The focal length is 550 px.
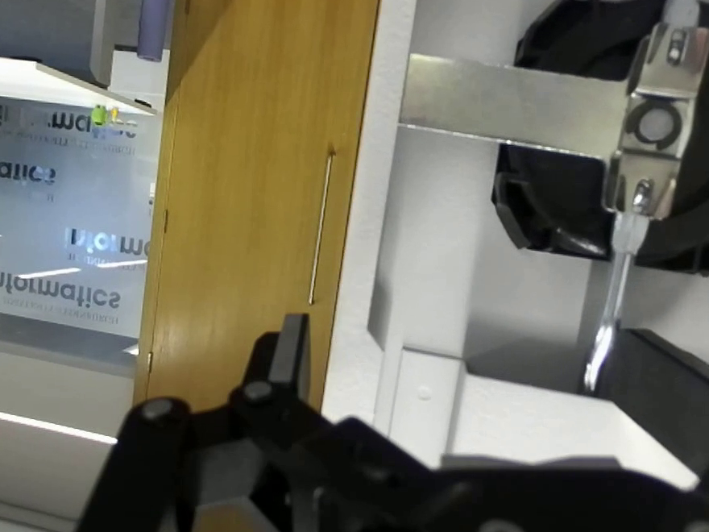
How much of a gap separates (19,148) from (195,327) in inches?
51.78

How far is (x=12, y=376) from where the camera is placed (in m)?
2.806

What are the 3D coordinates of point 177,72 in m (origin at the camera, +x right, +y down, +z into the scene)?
(-0.810, -0.885, 2.517)

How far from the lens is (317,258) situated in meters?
2.460

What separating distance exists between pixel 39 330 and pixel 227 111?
1481 mm

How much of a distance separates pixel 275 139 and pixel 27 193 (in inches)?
53.10

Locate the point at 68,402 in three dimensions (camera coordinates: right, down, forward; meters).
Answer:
(-1.438, 0.688, 2.761)

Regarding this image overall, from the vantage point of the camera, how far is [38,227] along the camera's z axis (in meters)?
2.772

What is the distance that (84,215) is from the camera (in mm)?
2732

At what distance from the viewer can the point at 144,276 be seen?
8.820 feet

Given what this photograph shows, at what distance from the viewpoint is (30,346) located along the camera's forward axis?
279.7 cm

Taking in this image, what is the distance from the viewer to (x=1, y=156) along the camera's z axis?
109.61 inches

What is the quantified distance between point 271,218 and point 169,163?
54.5 cm

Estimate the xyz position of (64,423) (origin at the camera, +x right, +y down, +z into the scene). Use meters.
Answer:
(-1.463, 0.796, 2.770)

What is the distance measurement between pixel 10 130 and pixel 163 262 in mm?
1102

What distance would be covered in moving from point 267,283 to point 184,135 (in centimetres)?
77.9

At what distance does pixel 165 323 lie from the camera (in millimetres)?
2570

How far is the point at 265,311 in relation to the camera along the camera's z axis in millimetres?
2516
